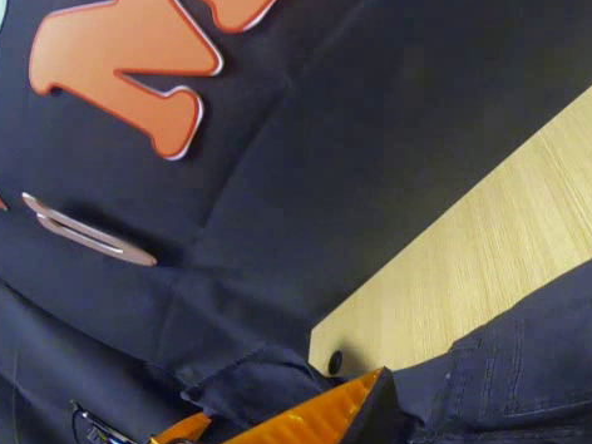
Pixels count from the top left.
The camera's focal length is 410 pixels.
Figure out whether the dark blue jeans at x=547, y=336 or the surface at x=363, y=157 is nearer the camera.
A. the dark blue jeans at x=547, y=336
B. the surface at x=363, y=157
A. the dark blue jeans at x=547, y=336

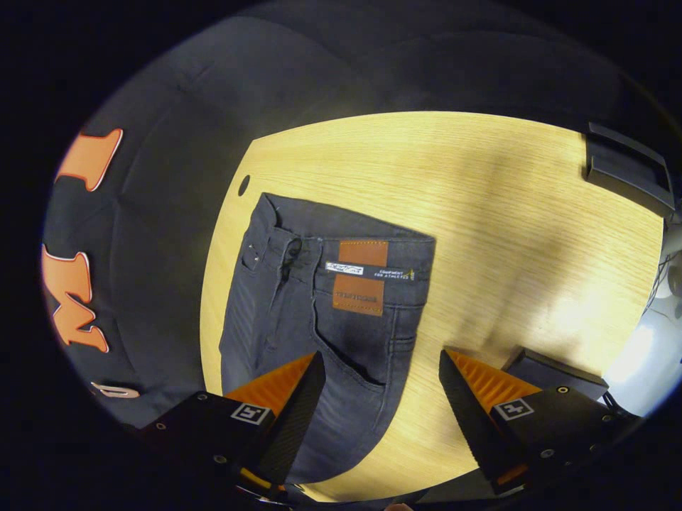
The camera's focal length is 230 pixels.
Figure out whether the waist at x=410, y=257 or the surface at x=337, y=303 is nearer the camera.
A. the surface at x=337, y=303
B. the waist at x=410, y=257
B. the waist at x=410, y=257

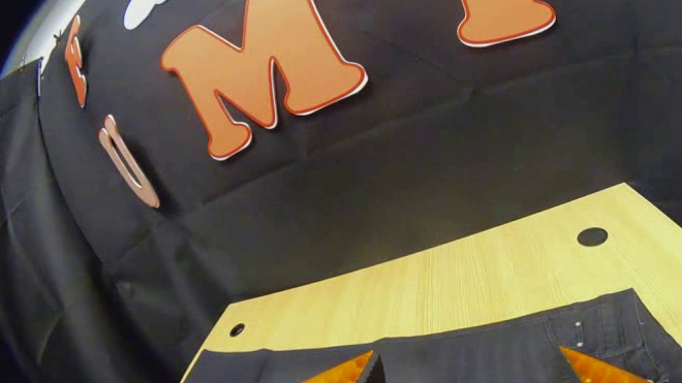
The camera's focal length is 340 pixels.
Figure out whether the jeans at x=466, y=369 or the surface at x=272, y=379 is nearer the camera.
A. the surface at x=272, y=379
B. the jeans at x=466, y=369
B. the jeans at x=466, y=369

